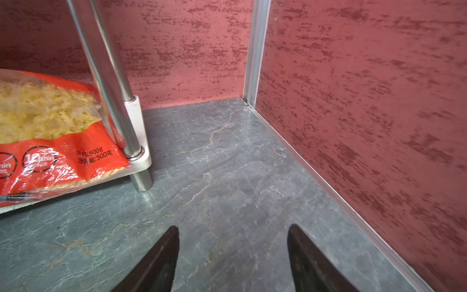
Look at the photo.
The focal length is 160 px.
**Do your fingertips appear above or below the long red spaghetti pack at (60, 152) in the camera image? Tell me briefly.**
The fingertips appear below the long red spaghetti pack at (60, 152) in the camera image.

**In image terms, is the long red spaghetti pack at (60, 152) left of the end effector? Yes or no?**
yes

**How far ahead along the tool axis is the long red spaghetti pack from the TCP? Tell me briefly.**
8 cm along the approach axis.

